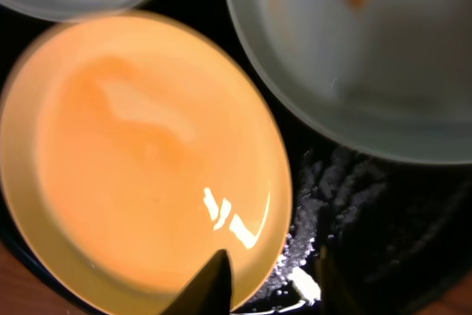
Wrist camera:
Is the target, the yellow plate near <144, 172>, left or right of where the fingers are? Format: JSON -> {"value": "left"}
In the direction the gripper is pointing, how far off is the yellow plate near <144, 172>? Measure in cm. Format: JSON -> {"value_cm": 9.1}
